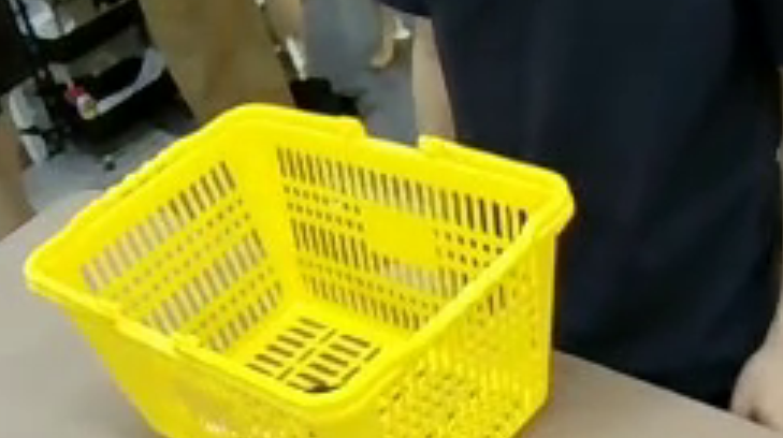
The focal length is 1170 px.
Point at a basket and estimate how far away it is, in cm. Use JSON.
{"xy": [314, 297], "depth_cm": 103.1}
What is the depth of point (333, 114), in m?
3.16
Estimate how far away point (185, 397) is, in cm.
81.8
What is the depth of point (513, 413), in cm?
83.0
